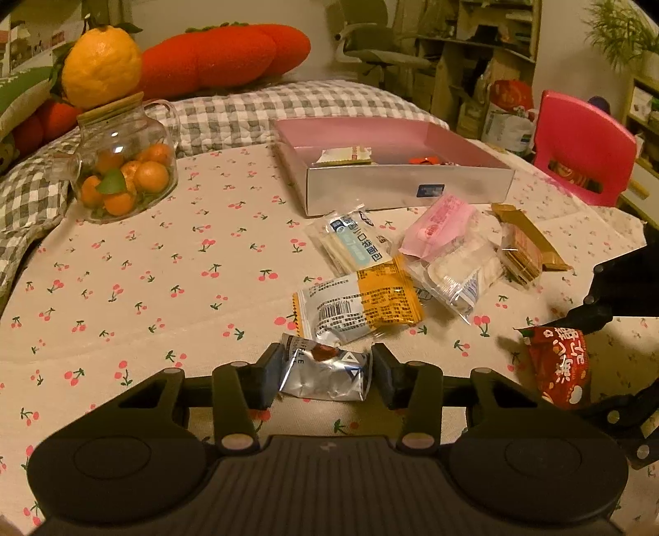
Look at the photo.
Someone behind the camera is looking at the crinkled silver foil packet seen at (316, 371). Which way should they turn their head to see the pink pouch, right or left?

right

Taking x to grow rightward, would the offset dx = x_centre - x_object for the pink pouch be positive or negative?

negative

Towing the crinkled silver foil packet seen at (316, 371) and the pink pouch away from the lens together, is the pink pouch the trailing one?

no

Moving your eyes upward from the bottom of the picture, which do you hit first: the crinkled silver foil packet seen at (316, 371) or the pink pouch?

the crinkled silver foil packet

